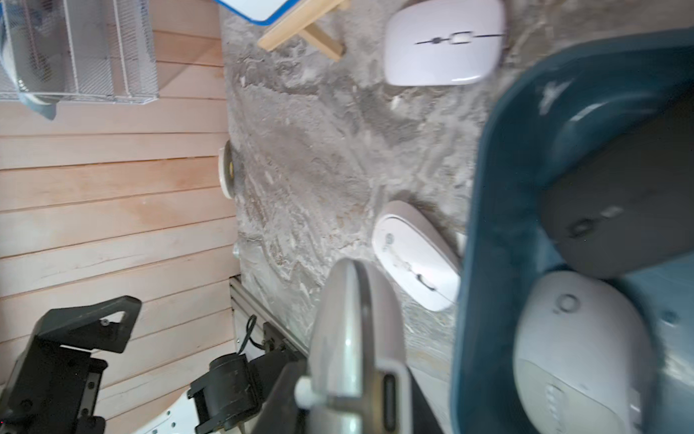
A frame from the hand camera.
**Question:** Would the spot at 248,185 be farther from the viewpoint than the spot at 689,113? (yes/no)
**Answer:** Yes

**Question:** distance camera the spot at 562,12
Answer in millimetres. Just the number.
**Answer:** 191

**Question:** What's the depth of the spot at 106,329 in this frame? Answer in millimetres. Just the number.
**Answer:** 292

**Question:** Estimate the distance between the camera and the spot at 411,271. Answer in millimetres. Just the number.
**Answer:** 298

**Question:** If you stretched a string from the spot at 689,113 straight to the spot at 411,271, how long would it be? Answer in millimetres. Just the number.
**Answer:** 200

